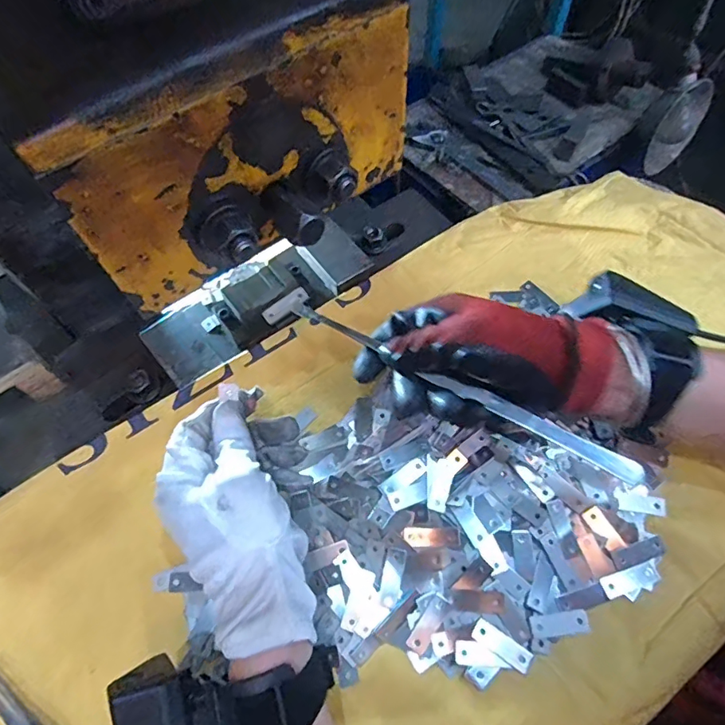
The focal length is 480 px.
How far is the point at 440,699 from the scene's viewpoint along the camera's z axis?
0.908 feet

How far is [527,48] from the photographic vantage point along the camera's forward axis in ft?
3.105

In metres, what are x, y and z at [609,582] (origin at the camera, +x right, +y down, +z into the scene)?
(0.154, 0.138, 0.303)

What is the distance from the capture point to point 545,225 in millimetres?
441

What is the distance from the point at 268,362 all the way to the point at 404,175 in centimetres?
56.5

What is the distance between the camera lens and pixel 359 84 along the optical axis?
0.736 ft

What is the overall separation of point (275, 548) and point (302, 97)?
210 millimetres

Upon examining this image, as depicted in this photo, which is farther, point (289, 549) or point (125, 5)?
point (289, 549)

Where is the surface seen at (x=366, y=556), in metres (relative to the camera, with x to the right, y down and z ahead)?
(0.003, 0.125, 0.312)

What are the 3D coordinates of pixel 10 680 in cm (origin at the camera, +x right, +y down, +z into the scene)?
(-20.8, 18.8, 28.7)

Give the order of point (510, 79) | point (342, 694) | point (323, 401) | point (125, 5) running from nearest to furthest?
point (125, 5) → point (342, 694) → point (323, 401) → point (510, 79)

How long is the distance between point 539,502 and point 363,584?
12.6 centimetres

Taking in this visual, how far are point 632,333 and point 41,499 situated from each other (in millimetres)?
400

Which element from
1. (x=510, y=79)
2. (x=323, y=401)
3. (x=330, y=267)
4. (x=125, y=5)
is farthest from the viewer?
(x=510, y=79)

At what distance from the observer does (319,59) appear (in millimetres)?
202

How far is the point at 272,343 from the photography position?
39.4 cm

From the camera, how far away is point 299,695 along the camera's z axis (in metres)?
0.227

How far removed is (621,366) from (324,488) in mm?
200

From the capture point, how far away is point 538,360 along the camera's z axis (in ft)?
0.891

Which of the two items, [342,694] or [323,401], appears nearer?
[342,694]

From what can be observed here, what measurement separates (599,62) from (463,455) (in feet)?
2.756

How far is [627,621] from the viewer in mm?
291

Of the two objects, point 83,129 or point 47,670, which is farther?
point 47,670
